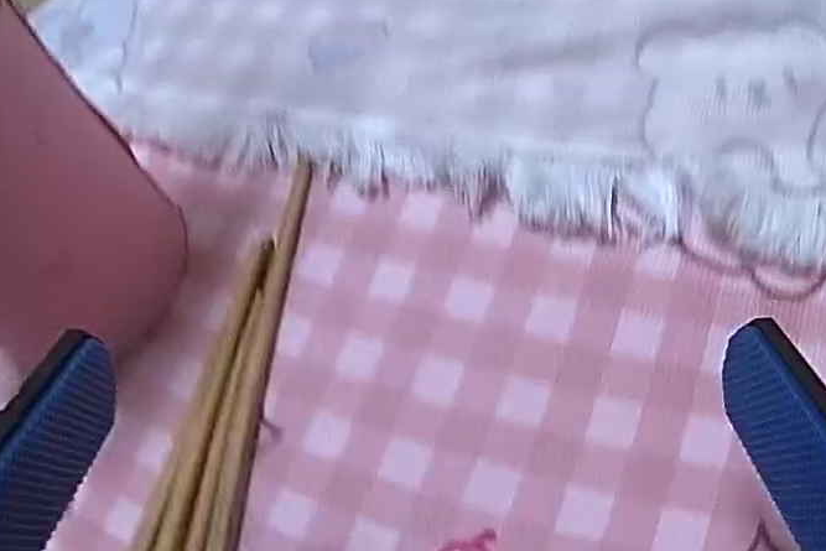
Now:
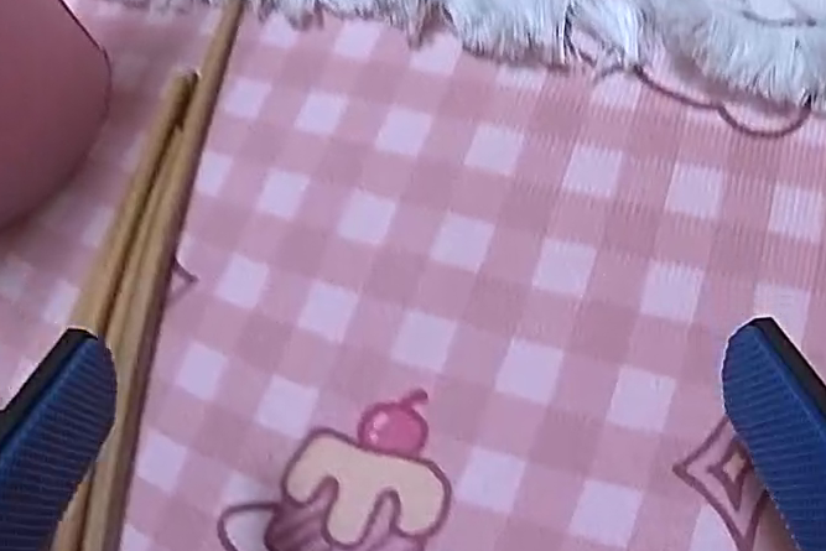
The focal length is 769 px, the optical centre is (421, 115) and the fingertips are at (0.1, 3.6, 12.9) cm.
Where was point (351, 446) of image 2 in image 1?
out of view
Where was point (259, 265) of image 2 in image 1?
[341, 420]
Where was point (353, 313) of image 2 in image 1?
[428, 465]
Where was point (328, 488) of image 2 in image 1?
out of view
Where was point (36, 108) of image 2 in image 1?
[121, 268]
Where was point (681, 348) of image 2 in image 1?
[715, 489]
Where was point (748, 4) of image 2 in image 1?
[776, 172]
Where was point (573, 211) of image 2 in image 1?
[621, 371]
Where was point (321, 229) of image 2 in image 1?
[396, 389]
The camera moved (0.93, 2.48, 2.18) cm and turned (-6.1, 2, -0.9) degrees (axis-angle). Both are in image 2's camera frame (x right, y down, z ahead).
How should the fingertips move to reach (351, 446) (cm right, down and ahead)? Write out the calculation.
In image 1: out of view, so can't triangulate
Depth by eye ≈ 15.2 cm
Right of the camera ≈ -1.5 cm
Down from the camera ≈ 7.0 cm
Offset = (right, down, depth) − fingertips = (-1.5, 7.0, 15.2) − (0.1, 3.6, 12.9) = (-1.6, 3.4, 2.3) cm
Would closing now pinch that exact spot? no
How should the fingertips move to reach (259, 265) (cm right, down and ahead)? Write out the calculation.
In image 1: (341, 420)
Lens distortion: too large to triangulate
Depth by eye ≈ 18.1 cm
Right of the camera ≈ -4.0 cm
Down from the camera ≈ 3.6 cm
Offset = (right, down, depth) − fingertips = (-4.0, 3.6, 18.1) − (0.1, 3.6, 12.9) = (-4.1, 0.0, 5.2) cm
Would closing now pinch that exact spot? no
